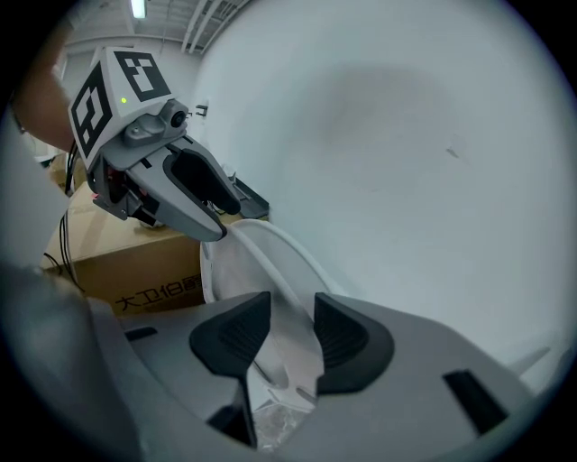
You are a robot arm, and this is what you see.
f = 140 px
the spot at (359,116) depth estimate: 0.247 m.
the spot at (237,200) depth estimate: 0.156 m.
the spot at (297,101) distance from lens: 0.339 m.
